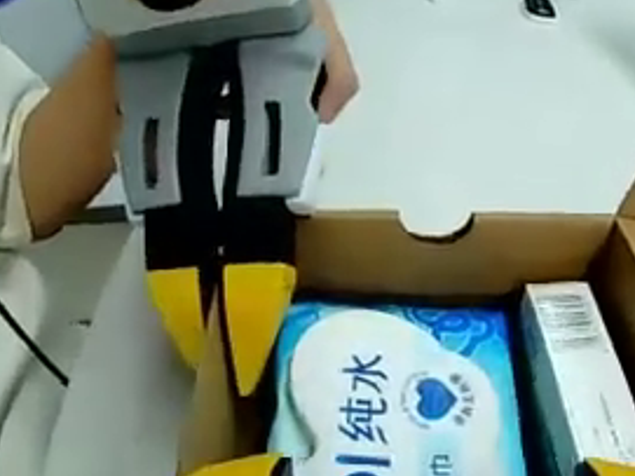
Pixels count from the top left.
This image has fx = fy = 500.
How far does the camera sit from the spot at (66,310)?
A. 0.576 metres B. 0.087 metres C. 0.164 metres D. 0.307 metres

D. 0.307 metres

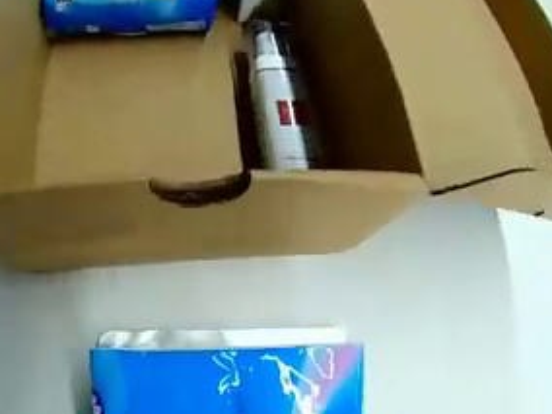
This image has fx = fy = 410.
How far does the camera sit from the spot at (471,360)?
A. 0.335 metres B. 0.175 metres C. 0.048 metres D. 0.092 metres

B. 0.175 metres

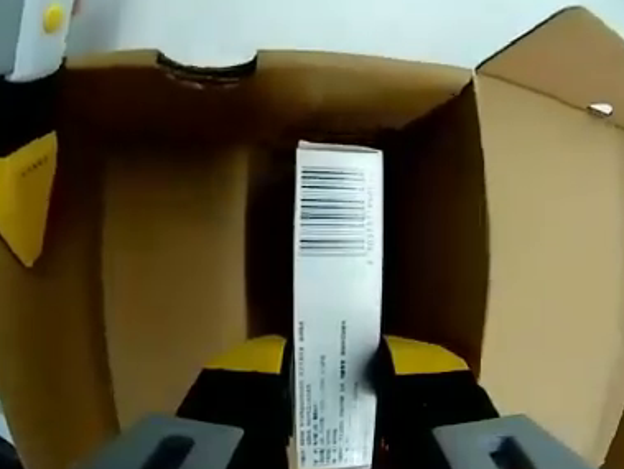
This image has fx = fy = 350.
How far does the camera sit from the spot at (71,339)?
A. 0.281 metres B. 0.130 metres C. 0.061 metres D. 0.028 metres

B. 0.130 metres

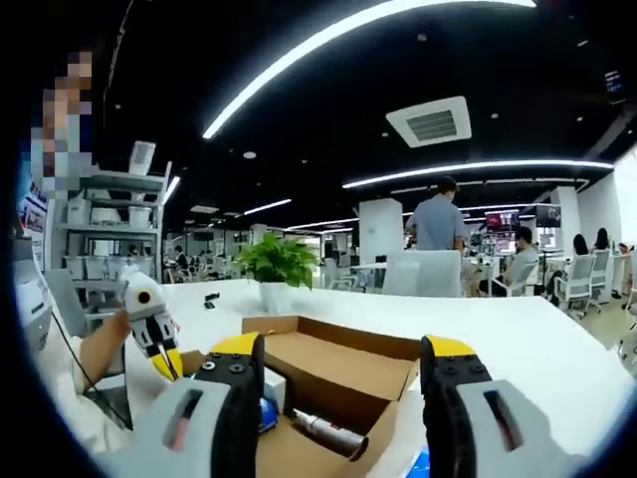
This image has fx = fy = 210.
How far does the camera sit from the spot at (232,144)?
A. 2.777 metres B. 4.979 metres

A. 2.777 metres

